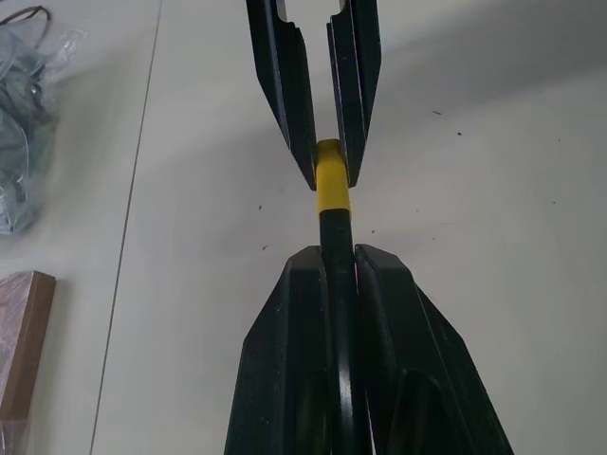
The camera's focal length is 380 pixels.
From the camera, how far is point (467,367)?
2.4 inches
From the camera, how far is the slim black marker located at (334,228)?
4.1 inches
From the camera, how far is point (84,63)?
15.0 inches
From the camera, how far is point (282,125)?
5.0 inches
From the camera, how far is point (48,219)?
11.4 inches
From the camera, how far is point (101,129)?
12.7 inches
